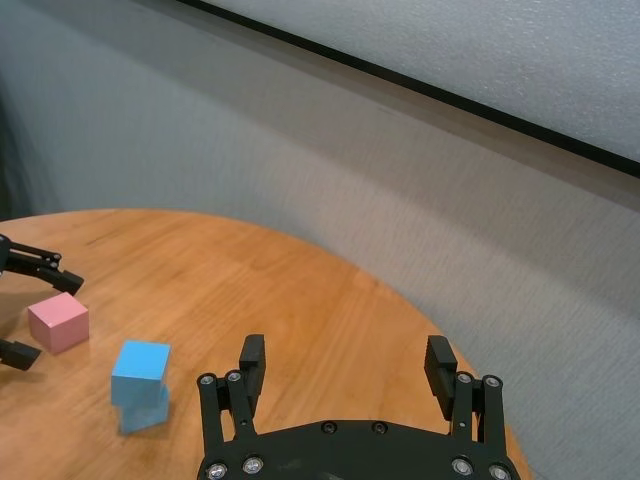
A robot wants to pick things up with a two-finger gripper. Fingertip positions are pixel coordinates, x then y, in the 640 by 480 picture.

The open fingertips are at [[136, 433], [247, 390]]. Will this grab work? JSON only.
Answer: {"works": false, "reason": "slips"}

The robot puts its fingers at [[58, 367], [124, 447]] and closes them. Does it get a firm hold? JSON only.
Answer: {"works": false, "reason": "slips"}

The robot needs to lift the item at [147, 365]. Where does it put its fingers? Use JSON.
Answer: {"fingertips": [[99, 386], [181, 392]]}

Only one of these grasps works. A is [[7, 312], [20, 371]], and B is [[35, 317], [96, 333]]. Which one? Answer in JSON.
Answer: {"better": "B", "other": "slips"}

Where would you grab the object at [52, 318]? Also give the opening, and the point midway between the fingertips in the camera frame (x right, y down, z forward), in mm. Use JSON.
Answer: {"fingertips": [[17, 312], [78, 364]], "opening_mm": 78, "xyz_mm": [-217, 76, 311]}

